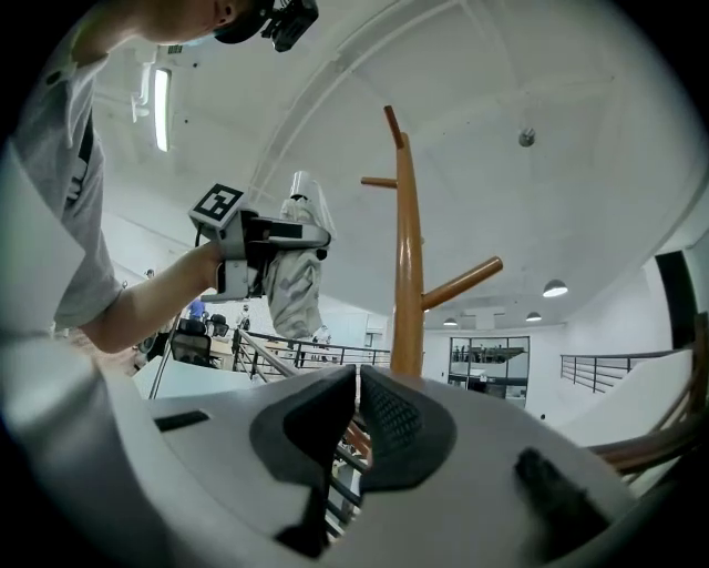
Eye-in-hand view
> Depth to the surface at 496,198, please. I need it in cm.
219.8 cm
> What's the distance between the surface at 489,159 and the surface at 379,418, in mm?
3081 mm
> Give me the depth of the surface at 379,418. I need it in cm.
7.7 cm
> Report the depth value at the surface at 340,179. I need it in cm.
252.5 cm
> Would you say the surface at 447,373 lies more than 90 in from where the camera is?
yep
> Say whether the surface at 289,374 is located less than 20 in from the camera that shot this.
nope
